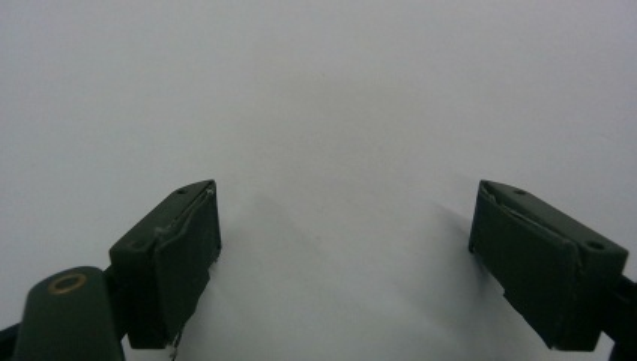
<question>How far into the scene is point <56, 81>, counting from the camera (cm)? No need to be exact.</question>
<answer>~14cm</answer>
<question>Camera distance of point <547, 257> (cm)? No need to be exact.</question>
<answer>~7cm</answer>
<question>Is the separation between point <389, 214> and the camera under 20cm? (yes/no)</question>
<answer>yes</answer>
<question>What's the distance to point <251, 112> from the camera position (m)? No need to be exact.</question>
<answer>~0.13m</answer>
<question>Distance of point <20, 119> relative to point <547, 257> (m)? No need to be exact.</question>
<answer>~0.18m</answer>
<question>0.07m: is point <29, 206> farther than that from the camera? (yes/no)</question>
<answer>yes</answer>
